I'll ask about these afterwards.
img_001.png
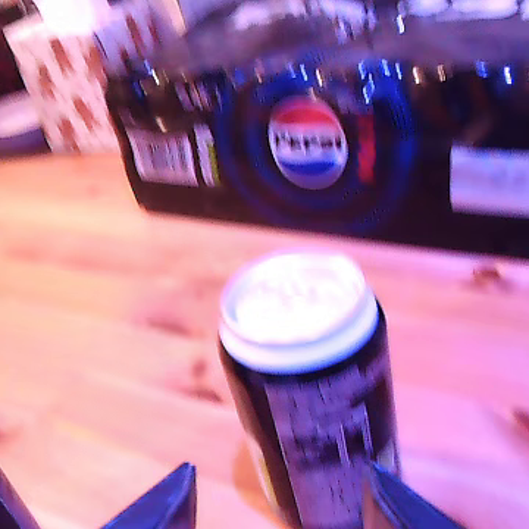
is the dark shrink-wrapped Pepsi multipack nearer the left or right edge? Right
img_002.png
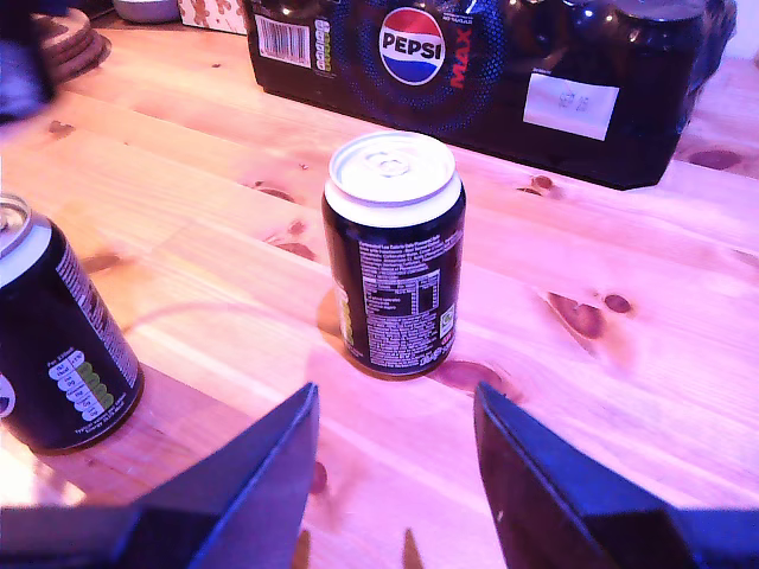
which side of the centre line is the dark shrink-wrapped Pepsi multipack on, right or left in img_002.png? Right
